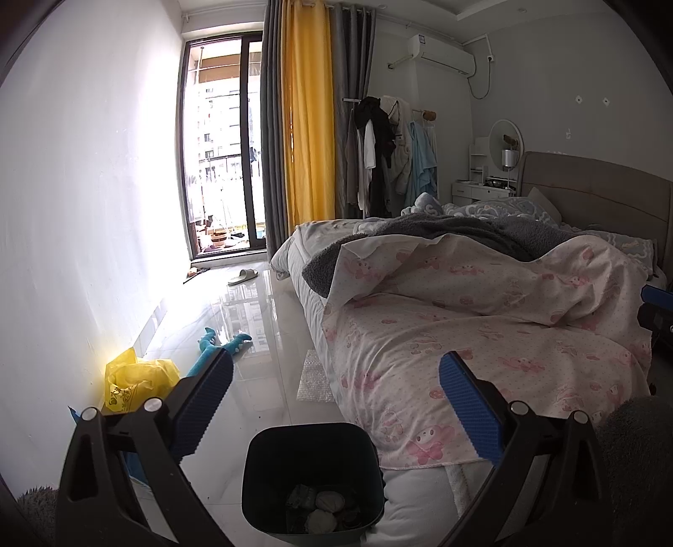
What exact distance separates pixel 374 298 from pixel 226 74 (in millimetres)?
2938

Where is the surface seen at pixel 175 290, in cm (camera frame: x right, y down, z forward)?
(-118.5, 8.9, 166.8)

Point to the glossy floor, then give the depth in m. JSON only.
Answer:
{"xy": [257, 335], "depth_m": 1.201}

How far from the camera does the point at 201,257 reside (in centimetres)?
223.5

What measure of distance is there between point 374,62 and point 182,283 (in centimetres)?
270.0

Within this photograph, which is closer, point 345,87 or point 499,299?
point 499,299

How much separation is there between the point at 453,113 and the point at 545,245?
8.385 feet

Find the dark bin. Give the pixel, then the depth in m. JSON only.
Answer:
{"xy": [261, 484], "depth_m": 0.352}

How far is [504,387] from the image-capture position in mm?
266

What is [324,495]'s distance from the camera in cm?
47.6

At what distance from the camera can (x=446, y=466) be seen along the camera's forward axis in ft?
0.685

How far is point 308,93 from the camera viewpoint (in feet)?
5.621

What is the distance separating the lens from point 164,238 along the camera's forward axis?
1532 millimetres

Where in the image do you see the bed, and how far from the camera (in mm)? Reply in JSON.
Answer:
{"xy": [484, 337], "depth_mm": 385}

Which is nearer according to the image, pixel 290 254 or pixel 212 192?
pixel 290 254

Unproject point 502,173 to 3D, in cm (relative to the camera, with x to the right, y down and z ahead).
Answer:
(168.8, -105.8, 204.0)

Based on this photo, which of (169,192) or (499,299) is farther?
(169,192)

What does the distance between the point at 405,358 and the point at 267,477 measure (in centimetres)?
36.3

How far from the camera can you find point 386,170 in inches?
75.31

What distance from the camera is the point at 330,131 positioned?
188.0cm
